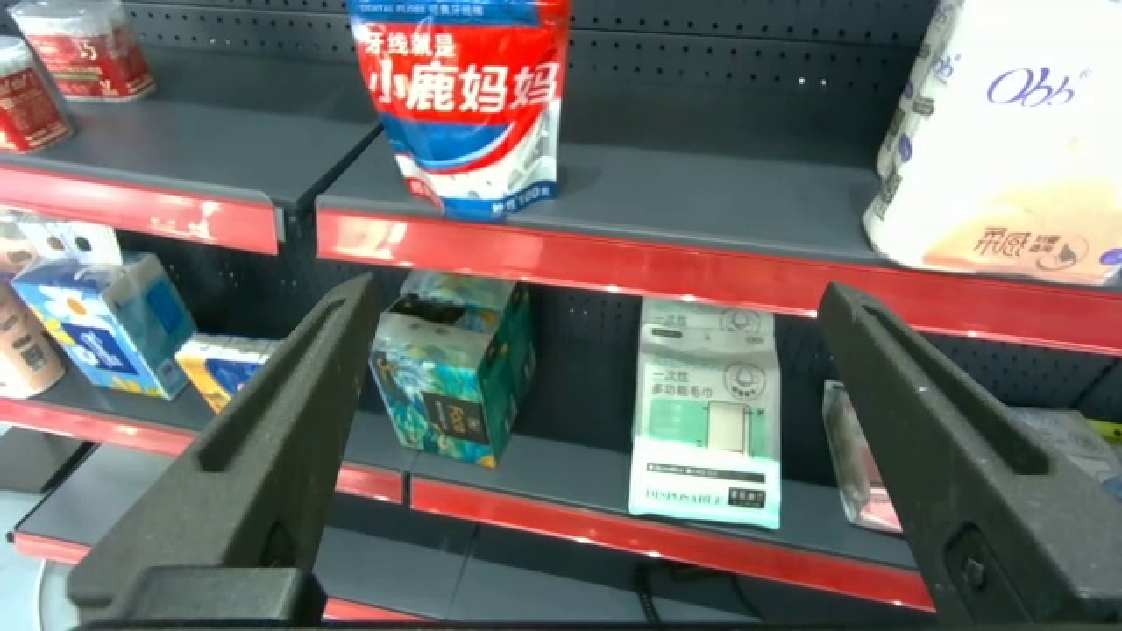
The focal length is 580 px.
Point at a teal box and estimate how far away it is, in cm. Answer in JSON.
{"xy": [111, 309], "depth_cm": 63.1}
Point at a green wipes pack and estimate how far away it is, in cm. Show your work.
Position in the image: (707, 397)
Endpoints: (635, 409), (778, 419)
Apparent span = sqrt((778 - 635)^2 + (419 - 409)^2) = 143 px
Physical span ≈ 16.3 cm
Distance = focal length * physical span / apparent span = 580 * 16.3 / 143 = 66.1 cm
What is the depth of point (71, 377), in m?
0.74
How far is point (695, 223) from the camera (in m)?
0.41
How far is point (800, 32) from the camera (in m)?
0.54
